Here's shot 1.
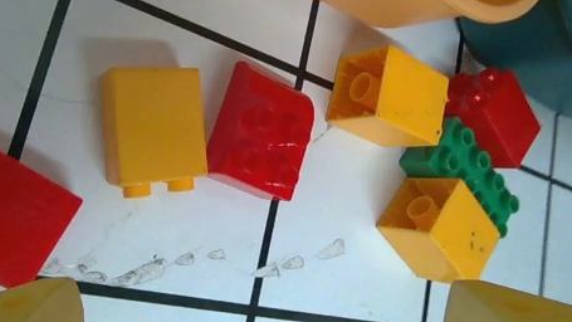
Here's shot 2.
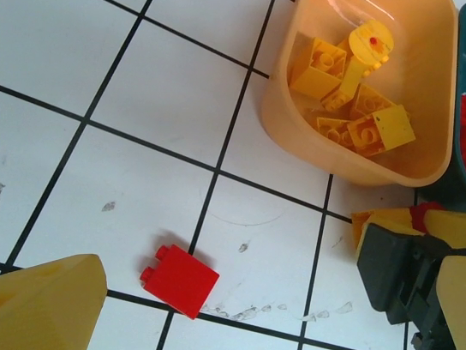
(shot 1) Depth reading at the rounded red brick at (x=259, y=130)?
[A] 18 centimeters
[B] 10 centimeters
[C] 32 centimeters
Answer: A
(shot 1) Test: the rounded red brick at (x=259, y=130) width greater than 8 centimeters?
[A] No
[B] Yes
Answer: A
